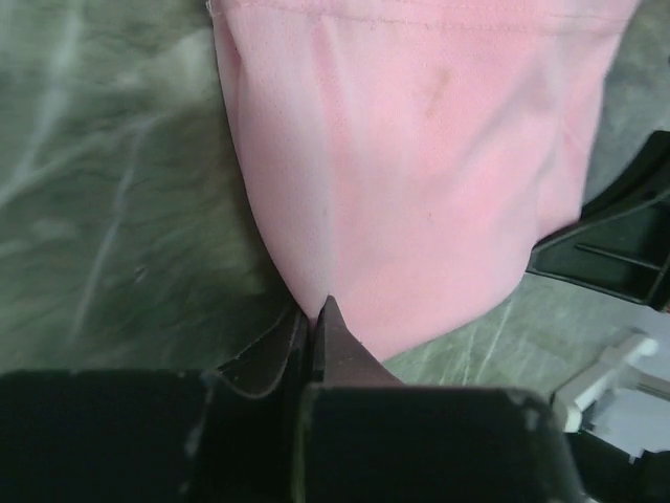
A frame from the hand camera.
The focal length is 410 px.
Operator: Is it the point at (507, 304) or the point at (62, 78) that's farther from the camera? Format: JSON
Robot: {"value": "point at (507, 304)"}
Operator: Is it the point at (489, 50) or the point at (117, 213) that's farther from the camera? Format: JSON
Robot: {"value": "point at (489, 50)"}
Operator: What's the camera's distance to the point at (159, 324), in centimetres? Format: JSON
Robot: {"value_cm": 12}
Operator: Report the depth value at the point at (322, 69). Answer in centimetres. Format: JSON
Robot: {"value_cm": 13}
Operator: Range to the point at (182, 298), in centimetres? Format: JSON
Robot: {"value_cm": 12}
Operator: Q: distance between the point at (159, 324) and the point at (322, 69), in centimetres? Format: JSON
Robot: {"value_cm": 9}
